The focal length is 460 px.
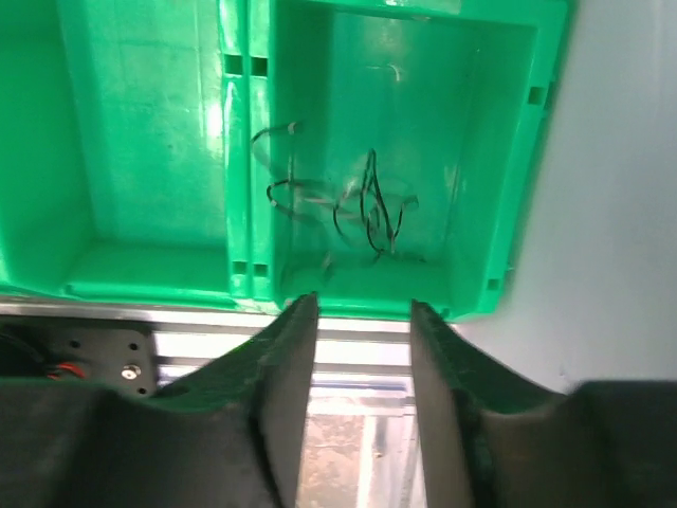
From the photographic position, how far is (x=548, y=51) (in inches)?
6.94

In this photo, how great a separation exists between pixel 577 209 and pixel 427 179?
0.12 m

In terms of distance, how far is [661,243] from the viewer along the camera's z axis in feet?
0.40

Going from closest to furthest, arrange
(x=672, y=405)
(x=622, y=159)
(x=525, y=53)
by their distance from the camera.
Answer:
(x=672, y=405) < (x=622, y=159) < (x=525, y=53)

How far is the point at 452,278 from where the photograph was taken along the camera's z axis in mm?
268

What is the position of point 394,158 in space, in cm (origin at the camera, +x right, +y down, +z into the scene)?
(3.3, -5.7, 27.1)

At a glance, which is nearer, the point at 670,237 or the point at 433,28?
the point at 670,237

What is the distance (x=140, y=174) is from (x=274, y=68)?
13.6 cm

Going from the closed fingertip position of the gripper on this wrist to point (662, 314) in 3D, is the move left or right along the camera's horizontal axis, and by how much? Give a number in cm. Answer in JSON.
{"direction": "right", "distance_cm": 8.2}

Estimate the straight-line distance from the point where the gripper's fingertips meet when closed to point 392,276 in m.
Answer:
0.14

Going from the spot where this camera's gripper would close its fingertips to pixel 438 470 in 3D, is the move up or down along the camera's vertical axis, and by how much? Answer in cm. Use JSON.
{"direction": "down", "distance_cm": 2.4}

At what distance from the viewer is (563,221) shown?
17.8cm

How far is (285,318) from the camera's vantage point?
0.402ft

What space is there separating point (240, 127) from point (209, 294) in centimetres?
11.1

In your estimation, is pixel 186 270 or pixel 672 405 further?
pixel 186 270

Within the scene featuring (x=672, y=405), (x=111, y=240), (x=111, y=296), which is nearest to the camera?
(x=672, y=405)

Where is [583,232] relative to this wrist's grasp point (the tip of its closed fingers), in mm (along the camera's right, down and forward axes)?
(83, -25, 13)

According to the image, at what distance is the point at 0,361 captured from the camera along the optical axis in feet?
1.01

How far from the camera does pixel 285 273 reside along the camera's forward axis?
0.796 feet

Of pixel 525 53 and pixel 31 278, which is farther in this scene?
pixel 31 278

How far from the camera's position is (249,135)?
0.19m

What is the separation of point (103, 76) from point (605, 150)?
0.819ft

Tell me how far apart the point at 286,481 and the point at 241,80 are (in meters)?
0.15

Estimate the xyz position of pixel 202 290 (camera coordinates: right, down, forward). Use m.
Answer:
(-0.077, 0.021, 0.266)

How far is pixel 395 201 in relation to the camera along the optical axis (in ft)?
0.92

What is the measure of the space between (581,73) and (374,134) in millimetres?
121

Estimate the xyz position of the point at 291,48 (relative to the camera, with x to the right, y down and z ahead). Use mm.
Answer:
(-20, -87, 195)
